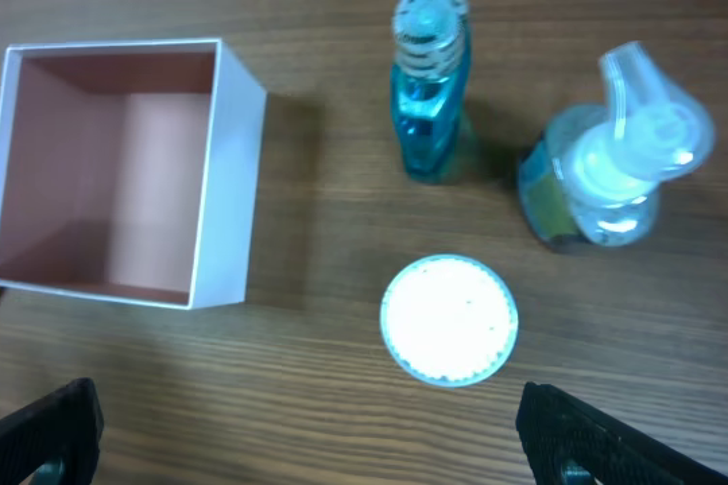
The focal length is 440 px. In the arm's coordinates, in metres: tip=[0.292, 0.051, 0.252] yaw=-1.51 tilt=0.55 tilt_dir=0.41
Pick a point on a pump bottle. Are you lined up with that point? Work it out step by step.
Pump bottle: at (615, 155)
Going straight down, the gripper lands at: (382, 319)
Error right in the image ≈ 0.107 m
Error up in the image ≈ 0.082 m
Image right, in the arm's axes = (cos(yaw), sin(yaw)) = (cos(-1.51), sin(-1.51)) = (0.061, -0.998)
Image up, in the arm's axes = (-sin(yaw), cos(yaw)) = (0.998, 0.061)
Move = error right × image right + error up × image up = 0.107 × (0.061, -0.998) + 0.082 × (0.998, 0.061) = (0.088, -0.102) m
Goal = tip + move = (0.292, 0.051) + (0.088, -0.102) = (0.380, -0.051) m
Length of the move = √(0.088² + (-0.102)²) = 0.135 m
Lined up (within 0.02 m)? 0.135 ≥ 0.02, so no
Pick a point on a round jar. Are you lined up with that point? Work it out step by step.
Round jar: at (448, 321)
Going straight down, the gripper lands at: (382, 319)
Error right in the image ≈ 0.041 m
Error up in the image ≈ 0.001 m
Image right, in the arm's axes = (cos(yaw), sin(yaw)) = (cos(-1.51), sin(-1.51)) = (0.061, -0.998)
Image up, in the arm's axes = (-sin(yaw), cos(yaw)) = (0.998, 0.061)
Move = error right × image right + error up × image up = 0.041 × (0.061, -0.998) + 0.001 × (0.998, 0.061) = (0.003, -0.041) m
Goal = tip + move = (0.292, 0.051) + (0.003, -0.041) = (0.295, 0.010) m
Length of the move = √(0.003² + (-0.041)²) = 0.041 m
Lined up (within 0.02 m)? 0.041 ≥ 0.02, so no
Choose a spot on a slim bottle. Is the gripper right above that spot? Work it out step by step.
Slim bottle: at (430, 93)
Going straight down, the gripper lands at: (382, 319)
Error right in the image ≈ 0.029 m
Error up in the image ≈ 0.120 m
Image right, in the arm's axes = (cos(yaw), sin(yaw)) = (cos(-1.51), sin(-1.51)) = (0.061, -0.998)
Image up, in the arm's axes = (-sin(yaw), cos(yaw)) = (0.998, 0.061)
Move = error right × image right + error up × image up = 0.029 × (0.061, -0.998) + 0.120 × (0.998, 0.061) = (0.122, -0.022) m
Goal = tip + move = (0.292, 0.051) + (0.122, -0.022) = (0.414, 0.029) m
Length of the move = √(0.122² + (-0.022)²) = 0.124 m
Lined up (within 0.02 m)? 0.124 ≥ 0.02, so no
